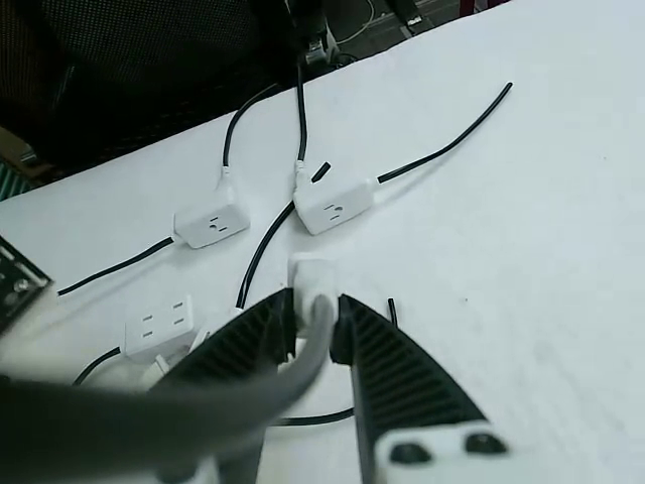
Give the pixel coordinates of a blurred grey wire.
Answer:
(152,417)

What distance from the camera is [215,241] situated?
0.34 meters

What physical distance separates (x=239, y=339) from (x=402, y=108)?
0.28 m

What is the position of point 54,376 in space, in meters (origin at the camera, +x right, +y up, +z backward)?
(-0.184, -0.099, -0.322)

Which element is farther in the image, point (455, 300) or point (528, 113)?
point (528, 113)

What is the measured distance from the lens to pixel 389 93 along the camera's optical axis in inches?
14.45

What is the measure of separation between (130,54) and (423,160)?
0.39 meters

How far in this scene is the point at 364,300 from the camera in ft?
0.90

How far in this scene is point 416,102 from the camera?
35.2 centimetres

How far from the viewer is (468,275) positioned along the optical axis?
26.3cm

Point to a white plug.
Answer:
(307, 275)

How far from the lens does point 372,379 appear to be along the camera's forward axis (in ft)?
0.32

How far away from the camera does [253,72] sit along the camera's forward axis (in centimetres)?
60.6

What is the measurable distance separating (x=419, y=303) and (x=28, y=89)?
1.746 ft

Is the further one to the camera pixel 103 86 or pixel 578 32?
pixel 103 86

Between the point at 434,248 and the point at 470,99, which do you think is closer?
the point at 434,248

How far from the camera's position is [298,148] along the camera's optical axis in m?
0.37

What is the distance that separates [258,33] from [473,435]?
23.36 inches

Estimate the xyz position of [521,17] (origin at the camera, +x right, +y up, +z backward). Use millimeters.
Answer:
(163, 173, -366)
